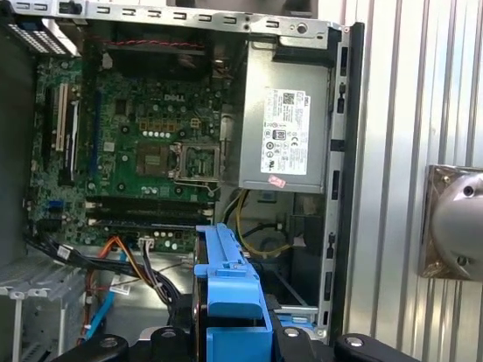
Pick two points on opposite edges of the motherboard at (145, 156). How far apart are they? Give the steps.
Actual size ≈ 24.6 cm
Opposite edges: (32, 147), (221, 163)
Size in pixels = √((221 - 32)² + (163 - 147)²) = 190 px
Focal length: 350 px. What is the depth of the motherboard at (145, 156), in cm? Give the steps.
Depth = focal length × actual size / size in pixels = 350 × 24.6 / 190 = 45.3 cm
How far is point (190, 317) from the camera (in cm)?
13.1
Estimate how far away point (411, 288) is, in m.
0.489
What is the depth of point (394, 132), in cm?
48.6
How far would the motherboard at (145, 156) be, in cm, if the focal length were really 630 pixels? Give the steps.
Depth = focal length × actual size / size in pixels = 630 × 24.6 / 190 = 81.6 cm
